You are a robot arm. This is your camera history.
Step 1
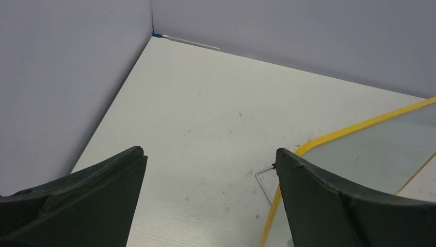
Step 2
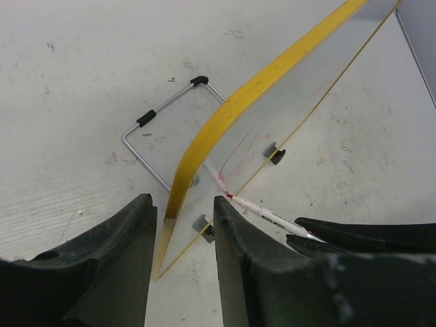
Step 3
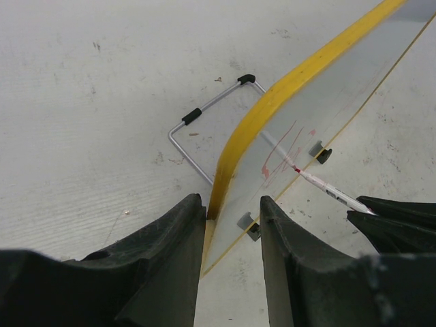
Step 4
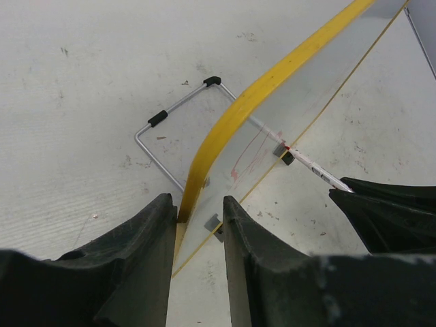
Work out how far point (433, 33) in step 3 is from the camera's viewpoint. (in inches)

Roughly 25.6 inches.

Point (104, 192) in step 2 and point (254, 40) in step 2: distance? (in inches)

Roughly 14.1 inches.

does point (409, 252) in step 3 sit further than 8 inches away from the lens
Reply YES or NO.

YES.

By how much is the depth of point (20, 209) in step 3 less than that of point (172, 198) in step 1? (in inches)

4.7 inches.

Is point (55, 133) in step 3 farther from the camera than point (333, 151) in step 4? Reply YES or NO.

NO.

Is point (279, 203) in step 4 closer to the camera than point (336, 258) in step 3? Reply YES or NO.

NO.

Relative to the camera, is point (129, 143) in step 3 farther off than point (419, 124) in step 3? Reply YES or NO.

NO.

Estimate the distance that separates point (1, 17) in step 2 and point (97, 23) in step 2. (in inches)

Roughly 4.3 inches.

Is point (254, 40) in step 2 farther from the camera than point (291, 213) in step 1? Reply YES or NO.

YES.

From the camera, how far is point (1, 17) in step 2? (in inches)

Roughly 12.6 inches.

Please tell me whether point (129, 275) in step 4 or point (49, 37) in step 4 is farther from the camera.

Point (49, 37) in step 4.

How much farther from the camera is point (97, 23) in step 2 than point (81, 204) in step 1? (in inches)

11.7 inches.

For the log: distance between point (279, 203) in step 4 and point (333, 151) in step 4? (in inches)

Roughly 6.0 inches.

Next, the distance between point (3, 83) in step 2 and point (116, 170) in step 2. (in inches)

Roughly 6.1 inches.

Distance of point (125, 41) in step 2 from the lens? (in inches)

Roughly 15.3 inches.

